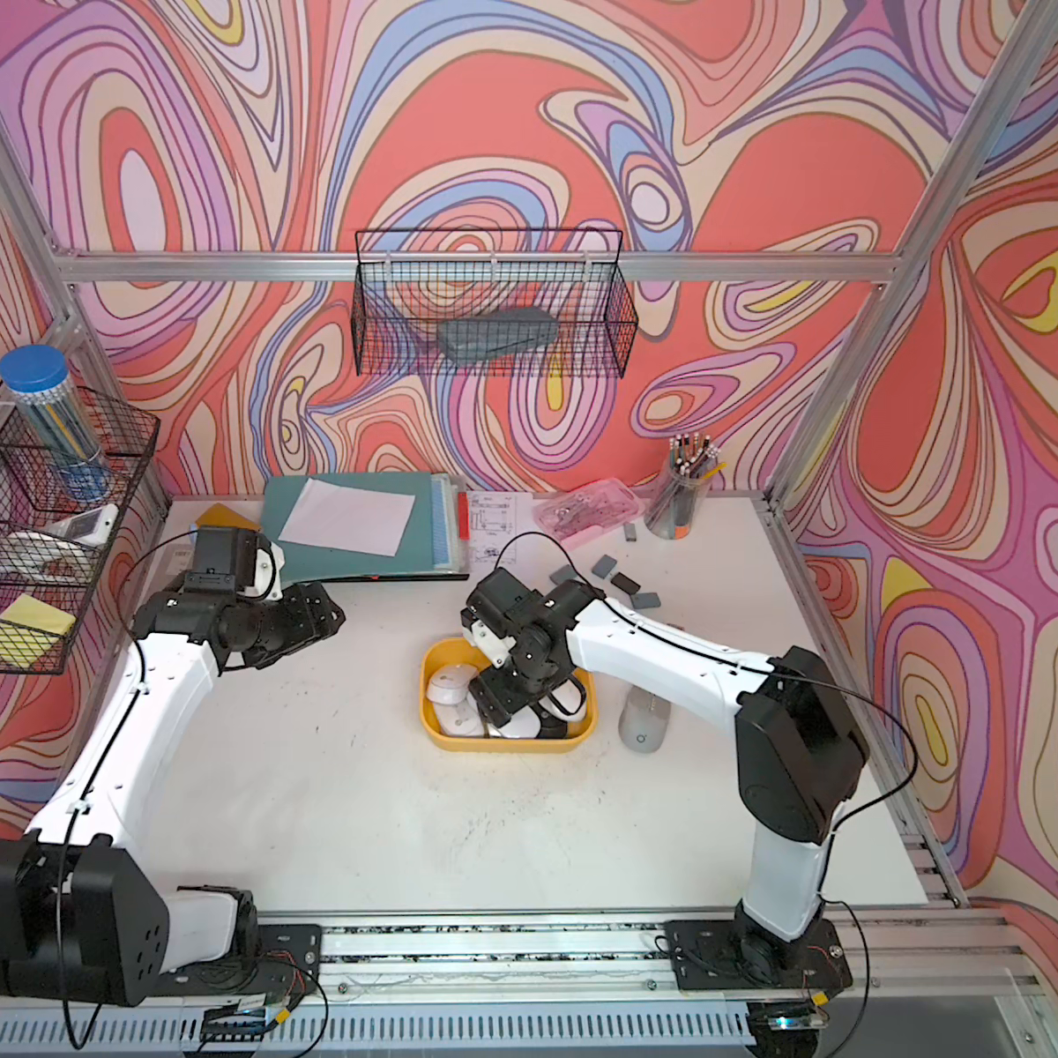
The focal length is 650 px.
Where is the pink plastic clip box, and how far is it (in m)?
(579, 513), 1.195 m
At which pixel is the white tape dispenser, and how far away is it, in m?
(62, 549), 0.718 m
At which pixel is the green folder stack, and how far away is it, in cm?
(434, 542), 112.4 cm
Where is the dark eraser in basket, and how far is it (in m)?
(465, 339), 0.904 m
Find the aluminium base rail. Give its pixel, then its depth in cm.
(391, 987), 73.5 cm
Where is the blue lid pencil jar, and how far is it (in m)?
(48, 398), 0.724 m
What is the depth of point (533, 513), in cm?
119.8
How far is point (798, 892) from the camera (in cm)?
58.5
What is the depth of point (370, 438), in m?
1.165
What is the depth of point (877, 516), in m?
0.986
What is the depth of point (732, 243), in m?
0.918
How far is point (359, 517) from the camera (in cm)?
115.3
